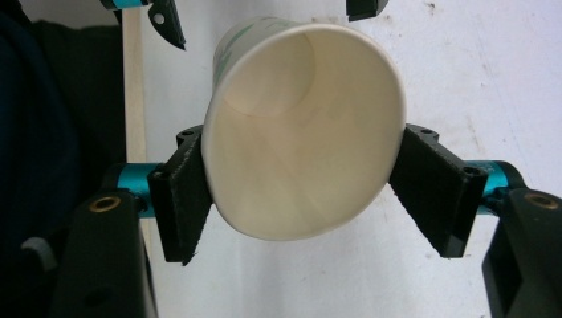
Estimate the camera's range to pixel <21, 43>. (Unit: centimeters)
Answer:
28.1
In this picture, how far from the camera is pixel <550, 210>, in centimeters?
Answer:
6.1
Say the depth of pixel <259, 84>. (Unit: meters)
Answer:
0.132
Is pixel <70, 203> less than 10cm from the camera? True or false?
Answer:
false
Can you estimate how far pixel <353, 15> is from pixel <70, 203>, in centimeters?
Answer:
28.4
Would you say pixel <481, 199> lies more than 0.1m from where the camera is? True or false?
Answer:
false
